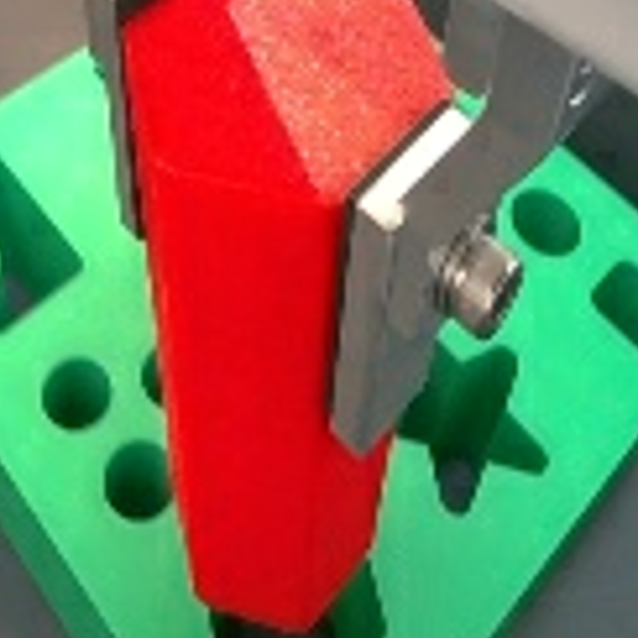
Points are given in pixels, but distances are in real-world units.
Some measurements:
pixel x=101, y=128–pixel x=509, y=394 distance ... 17 cm.
viewer distance to pixel x=149, y=405 ... 25 cm.
distance between pixel x=149, y=405 and pixel x=201, y=190 ... 14 cm.
real distance pixel x=384, y=337 to pixel x=253, y=290 ... 2 cm.
pixel x=436, y=431 camera distance ... 30 cm.
